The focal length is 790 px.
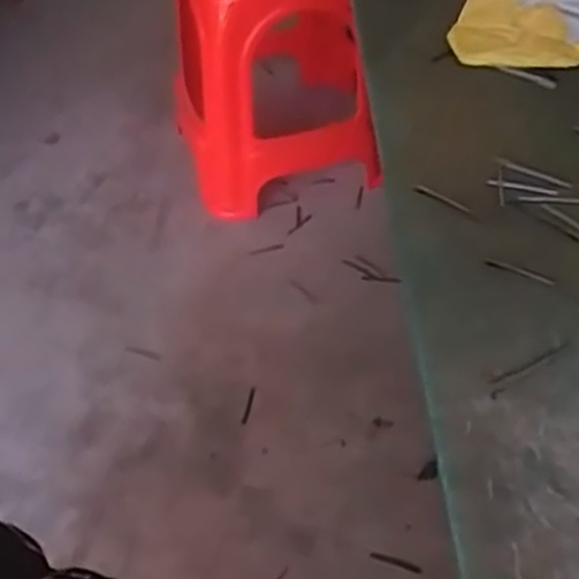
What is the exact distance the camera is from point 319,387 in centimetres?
121.8

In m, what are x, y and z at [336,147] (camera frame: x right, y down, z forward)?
(0.080, -0.244, 1.367)

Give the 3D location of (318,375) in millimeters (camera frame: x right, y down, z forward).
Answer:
(44, 135, 1234)

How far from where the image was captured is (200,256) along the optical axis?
1478mm

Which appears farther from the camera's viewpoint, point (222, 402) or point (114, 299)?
point (114, 299)

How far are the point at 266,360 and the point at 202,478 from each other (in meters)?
0.218

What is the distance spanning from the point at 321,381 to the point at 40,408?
1.489 ft

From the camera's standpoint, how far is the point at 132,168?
174.4 centimetres

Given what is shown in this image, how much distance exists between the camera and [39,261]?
58.28 inches

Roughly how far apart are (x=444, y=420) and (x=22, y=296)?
1.069 meters

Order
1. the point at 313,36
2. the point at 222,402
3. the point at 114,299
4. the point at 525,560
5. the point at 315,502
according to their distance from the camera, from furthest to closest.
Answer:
the point at 313,36, the point at 114,299, the point at 222,402, the point at 315,502, the point at 525,560

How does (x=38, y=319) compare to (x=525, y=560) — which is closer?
(x=525, y=560)

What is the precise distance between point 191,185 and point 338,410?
1.993 feet

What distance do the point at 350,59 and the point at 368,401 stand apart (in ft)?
2.520

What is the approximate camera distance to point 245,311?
1371mm

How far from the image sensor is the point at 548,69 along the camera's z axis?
0.711m

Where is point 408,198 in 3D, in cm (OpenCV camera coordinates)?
(9.9, -7.6, 67.1)

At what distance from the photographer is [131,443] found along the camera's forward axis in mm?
1206

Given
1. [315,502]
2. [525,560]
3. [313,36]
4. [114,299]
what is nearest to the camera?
[525,560]

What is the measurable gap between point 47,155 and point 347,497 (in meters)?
1.054

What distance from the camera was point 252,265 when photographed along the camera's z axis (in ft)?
4.770

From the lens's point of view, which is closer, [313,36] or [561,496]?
[561,496]

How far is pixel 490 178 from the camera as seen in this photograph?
65.0 cm
